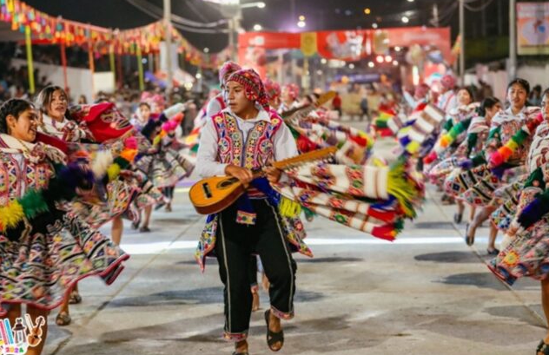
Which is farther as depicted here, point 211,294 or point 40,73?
point 40,73

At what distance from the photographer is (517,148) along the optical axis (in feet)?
27.0

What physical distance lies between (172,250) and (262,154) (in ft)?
17.3

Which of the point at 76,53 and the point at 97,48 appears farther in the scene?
the point at 76,53

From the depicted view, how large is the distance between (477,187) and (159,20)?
114 feet

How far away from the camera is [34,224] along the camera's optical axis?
601 centimetres

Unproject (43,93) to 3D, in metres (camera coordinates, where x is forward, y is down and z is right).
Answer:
(8.26, -0.67, -1.83)

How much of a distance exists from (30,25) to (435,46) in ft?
72.8

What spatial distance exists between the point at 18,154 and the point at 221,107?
2808 mm

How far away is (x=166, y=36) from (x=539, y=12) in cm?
1354

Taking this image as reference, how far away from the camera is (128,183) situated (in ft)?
29.4

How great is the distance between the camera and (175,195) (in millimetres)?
18139

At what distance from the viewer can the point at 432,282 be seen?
9200mm

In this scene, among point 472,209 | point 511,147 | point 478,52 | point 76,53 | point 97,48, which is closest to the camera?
point 511,147

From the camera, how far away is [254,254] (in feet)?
21.4

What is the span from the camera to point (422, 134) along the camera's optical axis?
8.50m

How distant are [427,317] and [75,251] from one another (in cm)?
291

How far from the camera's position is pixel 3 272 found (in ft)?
19.2

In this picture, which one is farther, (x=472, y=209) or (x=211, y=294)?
(x=472, y=209)

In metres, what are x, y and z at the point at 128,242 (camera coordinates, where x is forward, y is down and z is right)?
(12.11, 0.76, -1.69)

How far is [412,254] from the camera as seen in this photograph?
1094 cm

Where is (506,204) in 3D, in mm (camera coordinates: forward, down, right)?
(8114, 209, 1796)

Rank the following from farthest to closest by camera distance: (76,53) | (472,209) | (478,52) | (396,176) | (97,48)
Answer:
1. (478,52)
2. (76,53)
3. (97,48)
4. (472,209)
5. (396,176)
